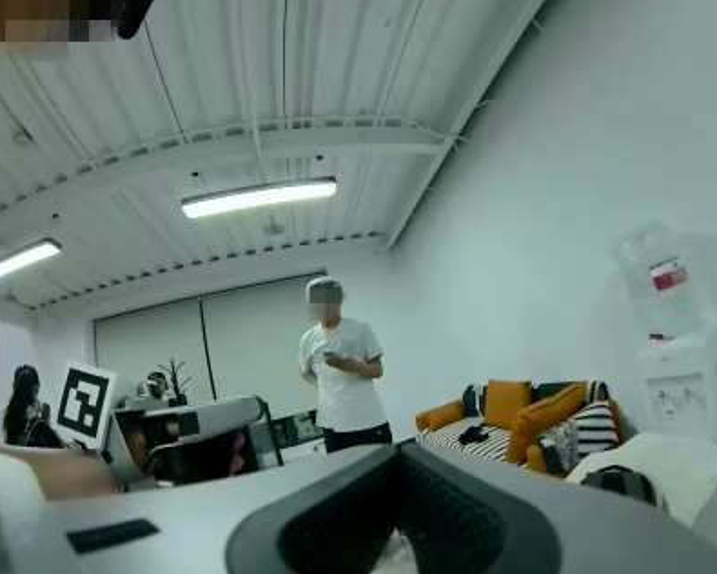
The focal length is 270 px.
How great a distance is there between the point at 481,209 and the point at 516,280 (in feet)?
2.19

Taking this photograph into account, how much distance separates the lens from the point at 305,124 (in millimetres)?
1915

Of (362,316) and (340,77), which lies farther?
(362,316)

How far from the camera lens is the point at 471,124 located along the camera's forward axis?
1.98m

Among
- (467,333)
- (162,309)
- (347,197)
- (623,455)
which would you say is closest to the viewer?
(623,455)

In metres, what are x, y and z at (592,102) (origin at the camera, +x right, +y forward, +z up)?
(1.163, 0.971, 1.014)

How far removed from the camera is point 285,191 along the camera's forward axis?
2012mm

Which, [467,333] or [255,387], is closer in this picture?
[467,333]

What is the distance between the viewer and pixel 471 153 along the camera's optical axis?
2.06 m

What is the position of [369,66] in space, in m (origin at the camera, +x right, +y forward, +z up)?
(0.022, 1.545, 1.440)

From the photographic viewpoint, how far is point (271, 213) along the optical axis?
289.3 cm

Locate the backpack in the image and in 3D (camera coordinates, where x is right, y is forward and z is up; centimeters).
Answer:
(623, 485), at (89.5, 52.1, -68.4)

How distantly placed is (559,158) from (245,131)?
208.5 centimetres

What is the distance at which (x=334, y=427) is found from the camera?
1.36 metres

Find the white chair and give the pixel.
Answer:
(694, 485)

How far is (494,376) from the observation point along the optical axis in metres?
2.15

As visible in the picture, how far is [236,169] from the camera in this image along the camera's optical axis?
2.17 metres

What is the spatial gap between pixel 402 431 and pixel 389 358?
95.3 centimetres

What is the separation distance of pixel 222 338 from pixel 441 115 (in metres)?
3.48
